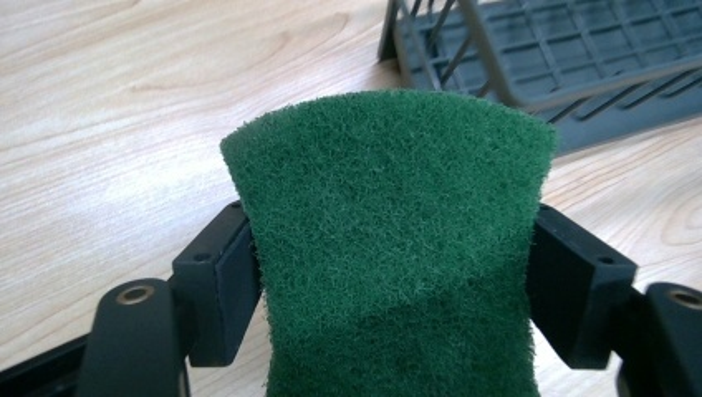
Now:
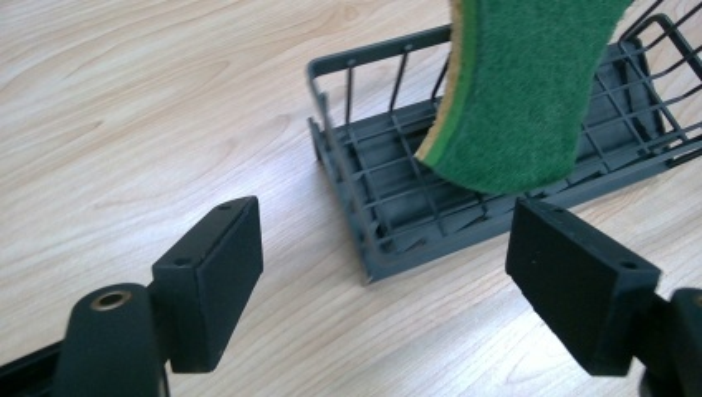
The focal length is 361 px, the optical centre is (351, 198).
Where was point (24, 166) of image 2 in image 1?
[50, 38]
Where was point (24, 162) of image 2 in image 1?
[50, 35]
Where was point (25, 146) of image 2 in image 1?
[51, 17]
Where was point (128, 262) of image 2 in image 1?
[169, 150]
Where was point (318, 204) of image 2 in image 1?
hidden
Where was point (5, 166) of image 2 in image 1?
[28, 36]
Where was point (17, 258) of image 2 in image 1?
[44, 136]
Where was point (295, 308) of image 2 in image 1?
hidden
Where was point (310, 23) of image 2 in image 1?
out of view
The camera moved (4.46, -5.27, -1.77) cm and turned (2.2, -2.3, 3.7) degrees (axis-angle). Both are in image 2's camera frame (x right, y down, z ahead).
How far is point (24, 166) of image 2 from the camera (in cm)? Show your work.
Same point in image 1: (50, 38)
Lens distortion: small
With the camera's turn undone = (50, 38) rotated by (-2.2, 2.3, -3.7) degrees = (69, 77)
Parallax in y = 77 − 166 = -89 px
Pixels from centre = 77 − 198 = -121 px
Depth = (focal length × move down − pixels from centre × move ahead) / parallax = (361 × (-5.27) − (-121) × (-1.77)) / (-89) = (-1902.47 − 214.17) / (-89) = -2116.64 / (-89) = 23.8 cm
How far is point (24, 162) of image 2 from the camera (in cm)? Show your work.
Same point in image 1: (50, 35)
Lens distortion: small
With the camera's turn undone = (50, 35) rotated by (-2.2, 2.3, -3.7) degrees = (69, 75)
Parallax in y = 75 − 162 = -87 px
Pixels from centre = 75 − 198 = -123 px
Depth = (focal length × move down − pixels from centre × move ahead) / parallax = (361 × (-5.27) − (-123) × (-1.77)) / (-87) = (-1902.47 − 217.71) / (-87) = -2120.18 / (-87) = 24.4 cm
